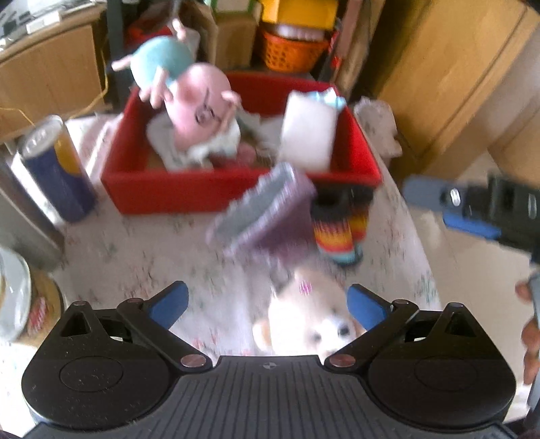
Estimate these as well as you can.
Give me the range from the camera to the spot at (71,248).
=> about 211 mm
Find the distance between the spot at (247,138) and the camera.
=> about 302 mm
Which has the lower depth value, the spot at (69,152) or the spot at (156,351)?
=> the spot at (156,351)
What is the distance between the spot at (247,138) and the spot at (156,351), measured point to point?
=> about 281 mm
